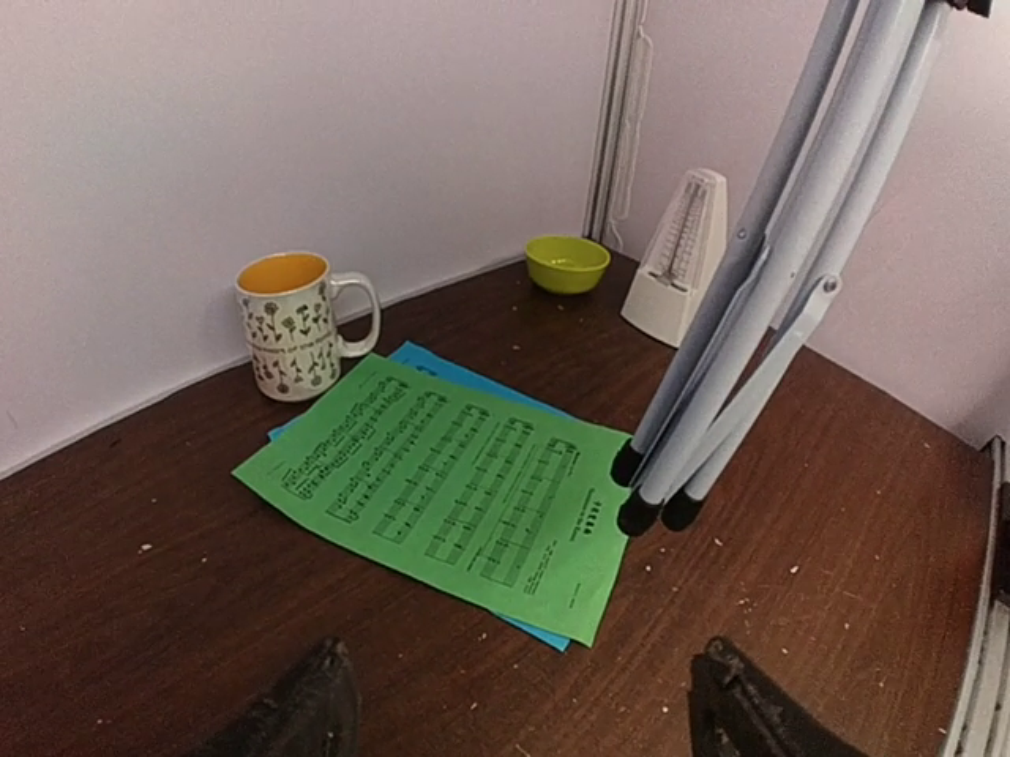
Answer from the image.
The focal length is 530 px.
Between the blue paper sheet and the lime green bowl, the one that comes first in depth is the blue paper sheet.
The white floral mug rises 119 mm from the table.
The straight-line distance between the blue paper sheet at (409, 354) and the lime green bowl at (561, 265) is 278 mm.
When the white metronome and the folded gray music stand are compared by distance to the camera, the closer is the folded gray music stand.
